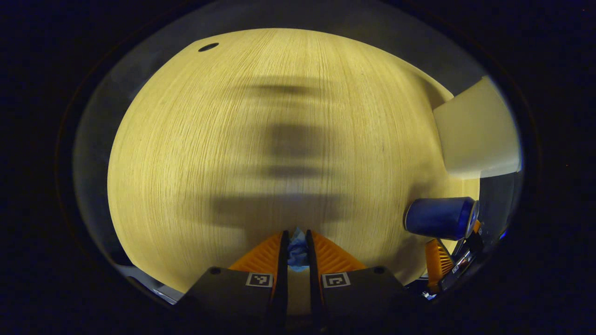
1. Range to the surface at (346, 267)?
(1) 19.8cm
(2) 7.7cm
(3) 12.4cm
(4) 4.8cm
2
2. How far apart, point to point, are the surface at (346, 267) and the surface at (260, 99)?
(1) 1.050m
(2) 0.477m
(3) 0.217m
3
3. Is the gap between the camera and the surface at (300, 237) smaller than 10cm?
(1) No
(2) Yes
1
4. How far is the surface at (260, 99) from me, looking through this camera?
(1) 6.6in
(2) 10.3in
1
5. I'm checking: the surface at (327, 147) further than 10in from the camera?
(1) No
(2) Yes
1
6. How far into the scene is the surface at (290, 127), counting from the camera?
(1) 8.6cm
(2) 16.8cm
2
